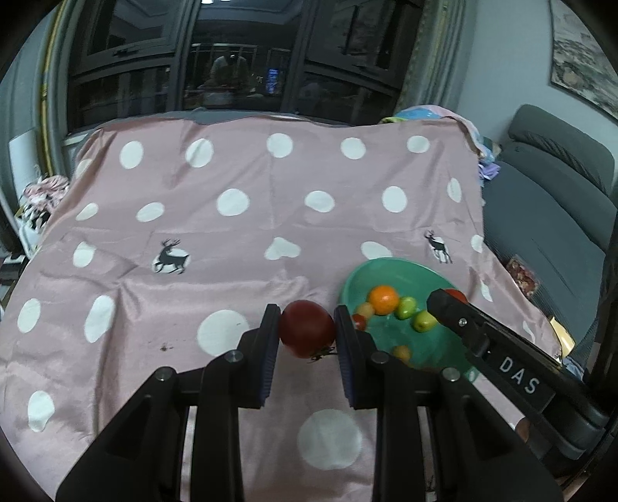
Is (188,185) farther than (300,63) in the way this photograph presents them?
No

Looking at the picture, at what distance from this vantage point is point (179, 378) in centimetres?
6.8

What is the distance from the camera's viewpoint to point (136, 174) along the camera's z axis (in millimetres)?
440

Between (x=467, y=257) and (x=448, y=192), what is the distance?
0.19m

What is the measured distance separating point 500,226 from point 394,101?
1023mm

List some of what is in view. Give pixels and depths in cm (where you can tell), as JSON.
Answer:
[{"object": "round glossy tomato", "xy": [307, 327], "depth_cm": 10.6}, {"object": "grey sofa", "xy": [552, 182]}, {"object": "pink polka-dot cloth", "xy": [247, 239], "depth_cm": 42.7}]

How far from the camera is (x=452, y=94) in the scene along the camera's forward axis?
0.91m

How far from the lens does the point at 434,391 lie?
0.06 m

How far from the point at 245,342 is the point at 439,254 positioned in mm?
551

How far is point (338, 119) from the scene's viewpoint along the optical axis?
135.2 centimetres

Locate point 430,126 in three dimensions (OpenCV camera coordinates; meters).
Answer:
(0.357, -0.377, 0.567)

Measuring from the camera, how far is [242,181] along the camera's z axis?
1.645 ft

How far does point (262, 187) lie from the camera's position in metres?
0.51

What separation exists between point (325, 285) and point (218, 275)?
15.7 cm

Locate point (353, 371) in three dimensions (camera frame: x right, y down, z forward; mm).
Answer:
(15, 41, 74)

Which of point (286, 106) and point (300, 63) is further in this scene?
point (286, 106)

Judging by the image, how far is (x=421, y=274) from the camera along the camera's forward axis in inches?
13.48

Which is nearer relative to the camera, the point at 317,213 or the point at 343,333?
the point at 343,333
